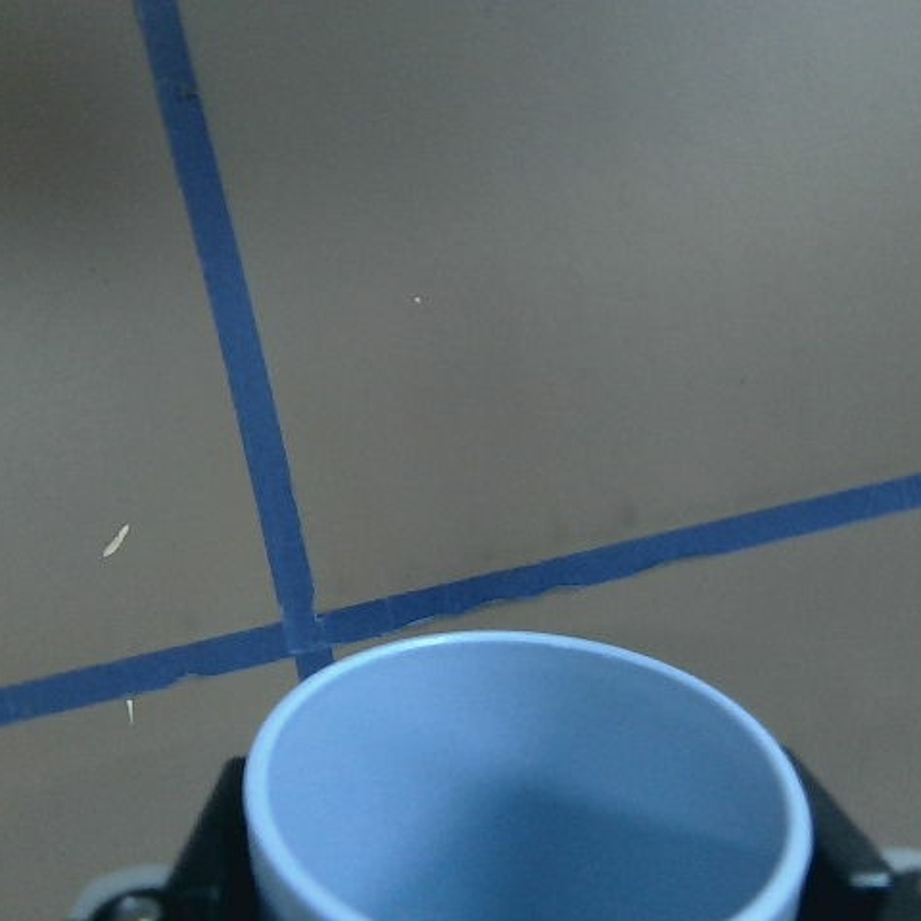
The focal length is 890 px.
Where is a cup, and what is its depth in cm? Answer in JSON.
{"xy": [482, 776], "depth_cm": 16.1}
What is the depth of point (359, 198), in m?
0.230
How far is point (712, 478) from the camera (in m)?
0.250
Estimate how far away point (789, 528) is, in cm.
25.5
